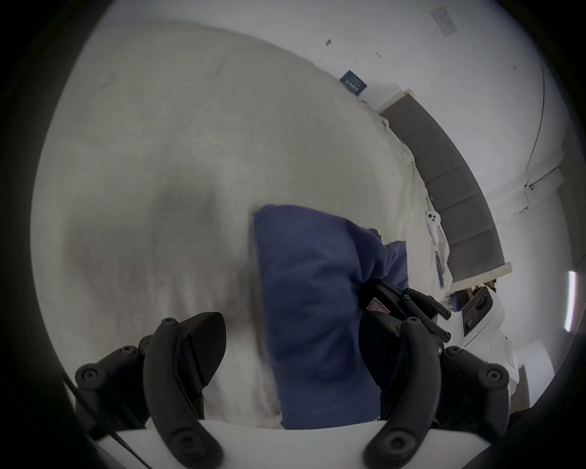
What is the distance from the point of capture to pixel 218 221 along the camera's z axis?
0.386 ft

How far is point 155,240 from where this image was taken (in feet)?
0.284

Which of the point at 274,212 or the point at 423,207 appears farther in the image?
the point at 423,207

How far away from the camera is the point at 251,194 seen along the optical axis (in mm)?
142

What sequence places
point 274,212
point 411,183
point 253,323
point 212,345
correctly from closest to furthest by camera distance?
1. point 212,345
2. point 253,323
3. point 274,212
4. point 411,183

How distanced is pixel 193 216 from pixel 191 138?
0.255 feet

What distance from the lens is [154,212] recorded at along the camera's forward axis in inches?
3.55

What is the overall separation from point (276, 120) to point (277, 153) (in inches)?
2.66

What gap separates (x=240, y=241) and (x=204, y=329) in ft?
0.220

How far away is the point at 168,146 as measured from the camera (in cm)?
10.6

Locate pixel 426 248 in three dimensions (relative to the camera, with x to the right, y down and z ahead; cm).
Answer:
(41.6, 4.3, 43.9)

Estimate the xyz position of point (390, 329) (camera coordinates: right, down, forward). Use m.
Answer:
(0.050, 0.049, 0.071)

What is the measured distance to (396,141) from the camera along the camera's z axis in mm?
717

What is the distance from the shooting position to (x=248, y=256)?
12.4 cm

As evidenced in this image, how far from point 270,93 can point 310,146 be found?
11.9 cm

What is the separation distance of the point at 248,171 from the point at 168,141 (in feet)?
0.259

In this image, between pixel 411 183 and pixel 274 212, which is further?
pixel 411 183

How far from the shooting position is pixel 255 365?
0.097 meters

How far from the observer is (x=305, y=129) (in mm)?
231

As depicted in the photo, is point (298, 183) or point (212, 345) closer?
point (212, 345)

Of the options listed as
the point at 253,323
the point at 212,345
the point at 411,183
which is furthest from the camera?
the point at 411,183

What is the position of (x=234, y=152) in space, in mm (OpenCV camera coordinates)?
(-56, -78, 144)

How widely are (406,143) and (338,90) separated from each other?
50.9 cm
